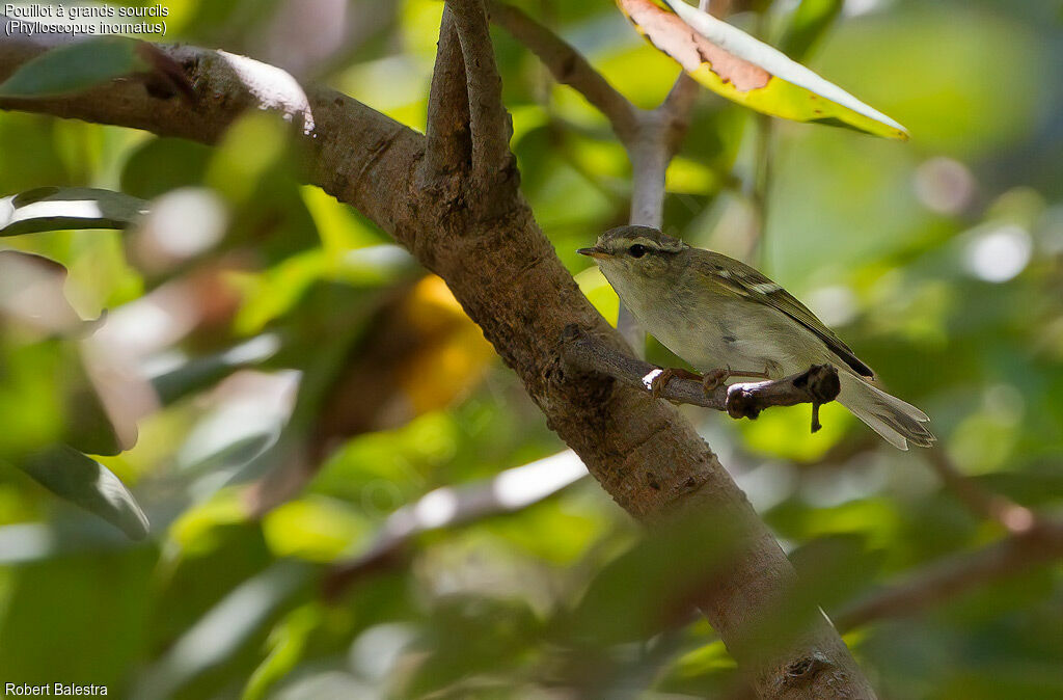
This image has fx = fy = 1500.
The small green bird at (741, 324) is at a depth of 406 mm.
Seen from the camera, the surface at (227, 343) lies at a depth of 387 mm.
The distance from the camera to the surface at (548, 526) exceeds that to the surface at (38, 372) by 208 mm.
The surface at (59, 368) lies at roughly 258 mm from the camera.
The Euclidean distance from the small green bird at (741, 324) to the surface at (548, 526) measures 99 mm.
